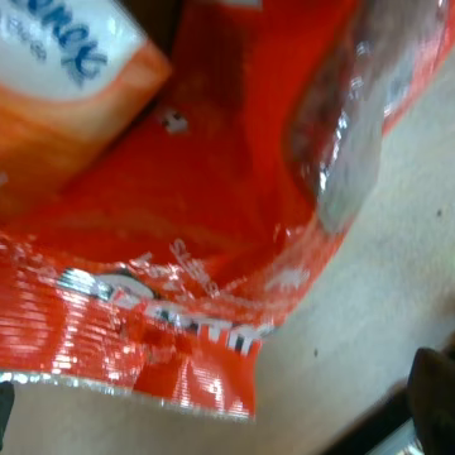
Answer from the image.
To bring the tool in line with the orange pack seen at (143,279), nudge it left.
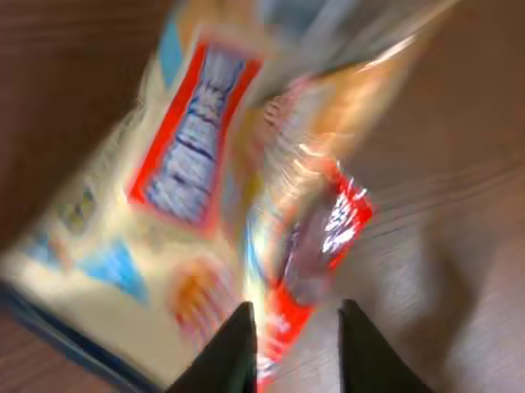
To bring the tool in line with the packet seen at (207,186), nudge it left.
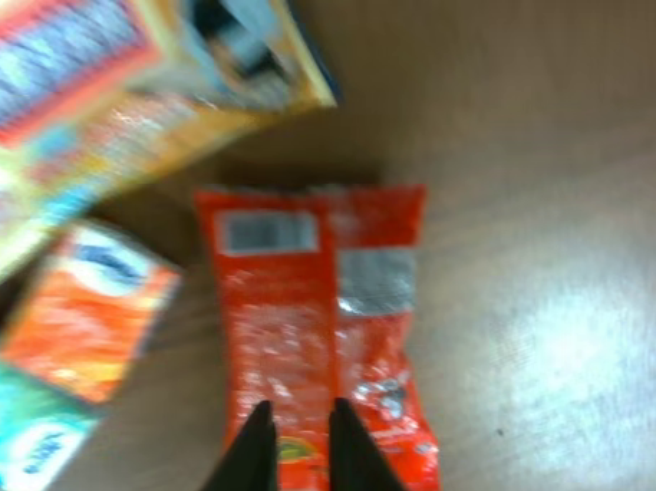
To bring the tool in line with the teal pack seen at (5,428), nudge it left.
